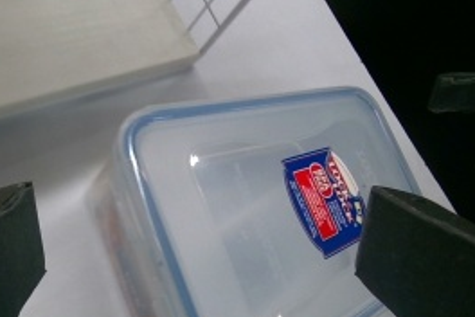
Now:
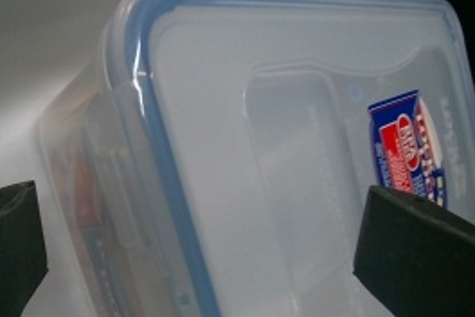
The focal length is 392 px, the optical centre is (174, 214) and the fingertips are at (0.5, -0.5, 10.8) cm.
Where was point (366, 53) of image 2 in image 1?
[286, 132]
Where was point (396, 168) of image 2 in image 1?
[310, 196]
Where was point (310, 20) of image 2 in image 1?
[240, 118]
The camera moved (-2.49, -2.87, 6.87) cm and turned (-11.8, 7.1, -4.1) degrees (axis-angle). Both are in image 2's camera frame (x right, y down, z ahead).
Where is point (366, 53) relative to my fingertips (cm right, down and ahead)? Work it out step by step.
Match in image 1: (286, 132)
Lens distortion: small
With the camera's turn undone = (286, 132) rotated by (11.8, -7.1, 4.1) degrees = (249, 53)
Shift in x = 249 - 366 = -117 px
Pixels from centre = 249 - 174 = 75 px
Depth = (focal length * move right - pixels from centre * move ahead) / shift = (392 * (-2.49) - 75 * 6.87) / (-117) = (-976.08 - 515.25) / (-117) = -1491.33 / (-117) = 12.7 cm
Right of the camera = (x - centre x) * depth / focal length = (366 - 174) * 12.7 / 392 = 6.2 cm
Down from the camera = (y - centre y) * depth / focal length = (53 - 214) * 12.7 / 392 = -5.2 cm
From the fingertips = (right, down, depth) - fingertips = (6.2, -5.2, 12.7) - (0.5, -0.5, 10.8) = (5.7, -4.7, 1.9) cm
Between the fingers? no
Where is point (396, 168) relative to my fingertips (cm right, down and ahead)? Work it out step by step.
Match in image 1: (310, 196)
Lens distortion: small
With the camera's turn undone = (310, 196) rotated by (11.8, -7.1, 4.1) degrees = (264, 123)
Shift in x = 264 - 396 = -132 px
Pixels from centre = 264 - 174 = 90 px
Depth = (focal length * move right - pixels from centre * move ahead) / shift = (392 * (-2.49) - 90 * 6.87) / (-132) = (-976.08 - 618.3) / (-132) = -1594.38 / (-132) = 12.1 cm
Right of the camera = (x - centre x) * depth / focal length = (396 - 174) * 12.1 / 392 = 6.9 cm
Down from the camera = (y - centre y) * depth / focal length = (168 - 214) * 12.1 / 392 = -1.4 cm
From the fingertips = (right, down, depth) - fingertips = (6.9, -1.4, 12.1) - (0.5, -0.5, 10.8) = (6.4, -0.9, 1.3) cm
Between the fingers? no
